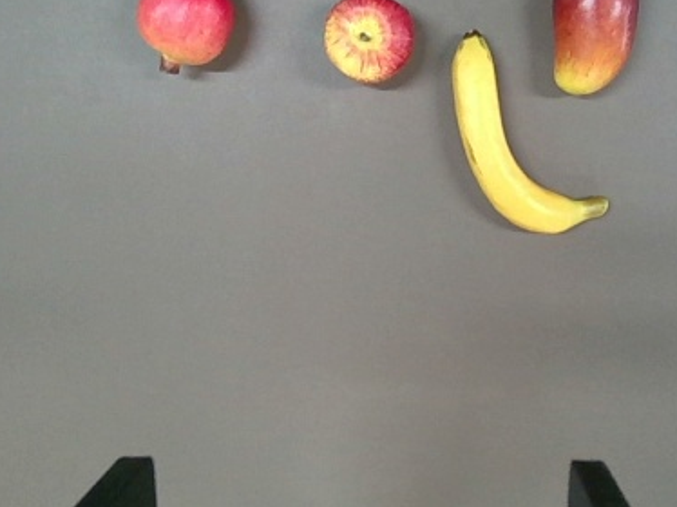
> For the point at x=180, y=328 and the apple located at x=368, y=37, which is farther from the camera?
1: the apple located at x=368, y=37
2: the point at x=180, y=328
2
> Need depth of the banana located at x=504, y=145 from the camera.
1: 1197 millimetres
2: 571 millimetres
2
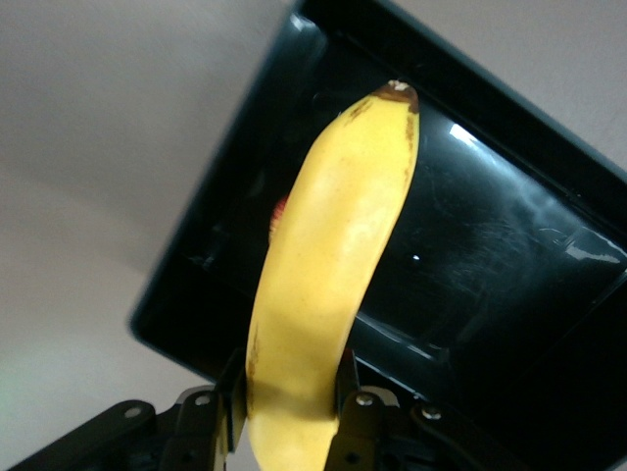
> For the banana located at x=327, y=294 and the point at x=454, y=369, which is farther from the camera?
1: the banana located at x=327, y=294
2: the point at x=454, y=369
2
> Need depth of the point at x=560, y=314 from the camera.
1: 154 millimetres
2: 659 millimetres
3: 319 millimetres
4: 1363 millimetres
3
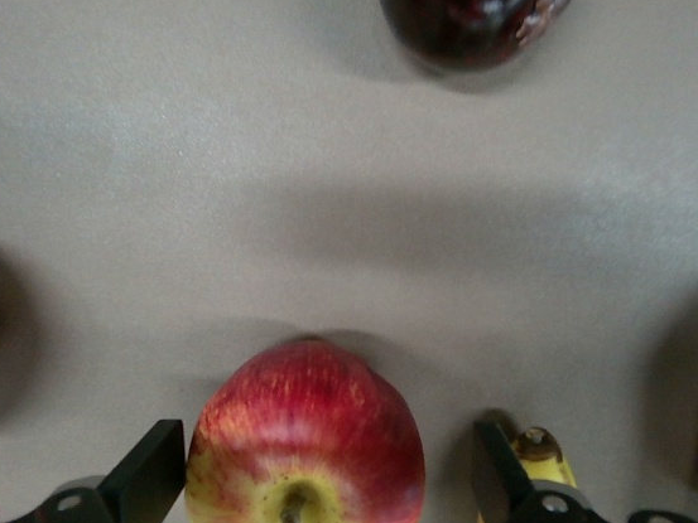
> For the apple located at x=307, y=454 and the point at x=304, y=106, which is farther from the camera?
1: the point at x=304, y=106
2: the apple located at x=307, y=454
1
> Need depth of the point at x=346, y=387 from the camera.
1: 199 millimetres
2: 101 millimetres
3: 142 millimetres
3
